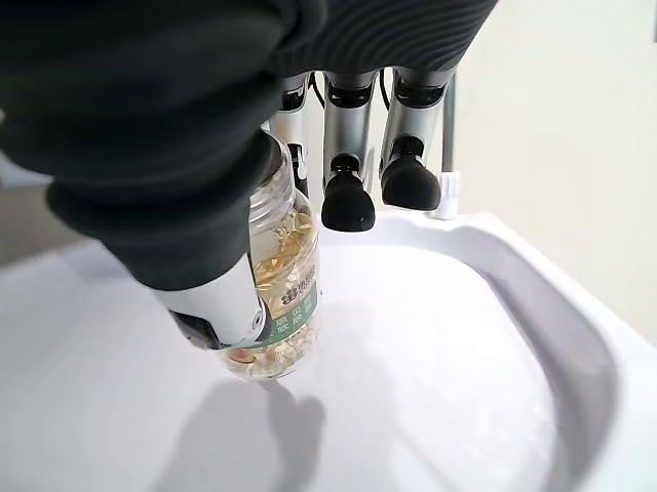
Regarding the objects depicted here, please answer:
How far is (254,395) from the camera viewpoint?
0.220 m
